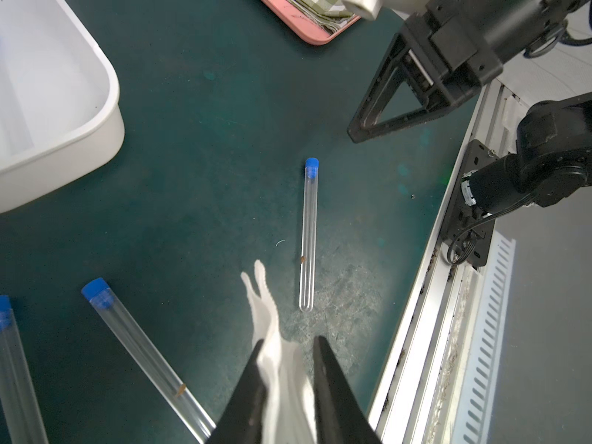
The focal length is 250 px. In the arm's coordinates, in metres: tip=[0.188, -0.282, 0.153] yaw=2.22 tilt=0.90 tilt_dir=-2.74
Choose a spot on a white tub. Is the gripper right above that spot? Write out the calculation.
White tub: at (56, 168)
Spot straight below the gripper: (292, 355)
Error right in the image: about -0.155 m
Error up in the image: about 0.113 m
Image right, in the arm's axes = (cos(yaw), sin(yaw)) = (cos(2.22), sin(2.22)) = (-0.605, 0.797)
Image up, in the arm's axes = (-sin(yaw), cos(yaw)) = (-0.797, -0.605)
Move = error right * image right + error up * image up = -0.155 * (-0.605, 0.797) + 0.113 * (-0.797, -0.605) = (0.004, -0.192) m
New position = tip + move = (0.188, -0.282) + (0.004, -0.192) = (0.192, -0.474) m
Distance to move = sqrt(0.004^2 + (-0.192)^2) = 0.192 m
Lined up (within 0.02 m)? 0.192 >= 0.02, so no
